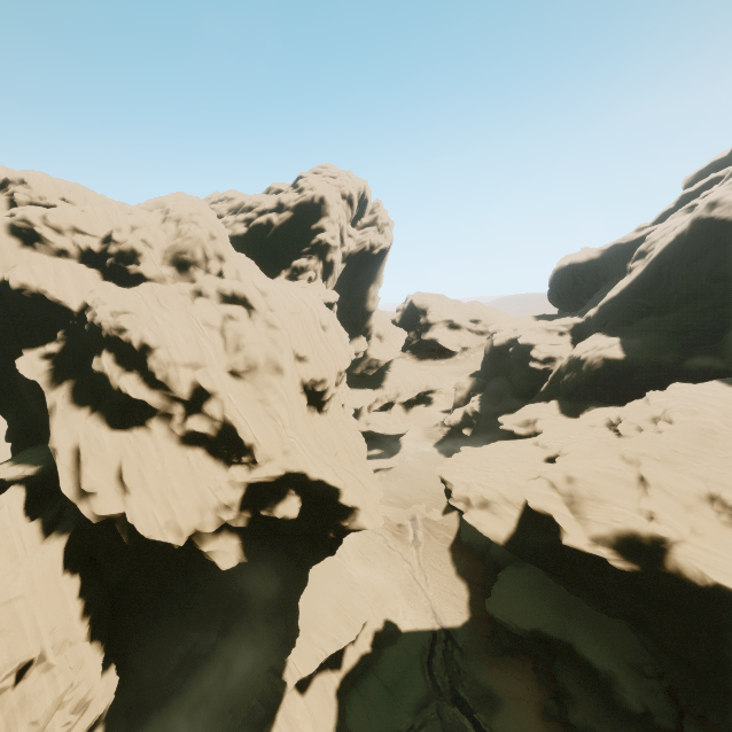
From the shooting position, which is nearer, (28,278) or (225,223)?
(28,278)

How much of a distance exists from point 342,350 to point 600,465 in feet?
81.8

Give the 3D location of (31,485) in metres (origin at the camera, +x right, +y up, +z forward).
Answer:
(-23.09, -8.28, 25.34)

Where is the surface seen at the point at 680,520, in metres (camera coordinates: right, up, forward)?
(19.67, -9.64, 22.94)

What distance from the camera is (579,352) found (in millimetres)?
49473

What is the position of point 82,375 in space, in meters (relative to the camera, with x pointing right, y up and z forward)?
(-23.10, -0.80, 29.86)

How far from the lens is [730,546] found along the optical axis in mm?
21518

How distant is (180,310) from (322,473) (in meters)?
20.2

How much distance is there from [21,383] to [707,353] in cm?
7019

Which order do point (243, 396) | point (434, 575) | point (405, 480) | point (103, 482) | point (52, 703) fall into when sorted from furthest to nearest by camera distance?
1. point (405, 480)
2. point (434, 575)
3. point (243, 396)
4. point (103, 482)
5. point (52, 703)

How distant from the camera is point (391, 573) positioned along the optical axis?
45.1 metres

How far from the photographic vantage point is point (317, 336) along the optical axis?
37312 mm

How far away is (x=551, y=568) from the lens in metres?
27.1

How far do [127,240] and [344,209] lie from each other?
3044 centimetres

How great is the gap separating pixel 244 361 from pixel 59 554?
1686 centimetres

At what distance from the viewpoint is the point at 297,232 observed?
50.1 m

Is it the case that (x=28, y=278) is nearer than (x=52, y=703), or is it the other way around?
(x=52, y=703)

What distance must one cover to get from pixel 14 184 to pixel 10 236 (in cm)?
1469

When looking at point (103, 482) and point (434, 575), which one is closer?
point (103, 482)

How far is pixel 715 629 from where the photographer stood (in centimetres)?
2030

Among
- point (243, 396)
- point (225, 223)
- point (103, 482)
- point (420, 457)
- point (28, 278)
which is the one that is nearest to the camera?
point (103, 482)

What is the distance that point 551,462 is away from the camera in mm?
35064

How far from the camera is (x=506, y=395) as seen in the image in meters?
62.3
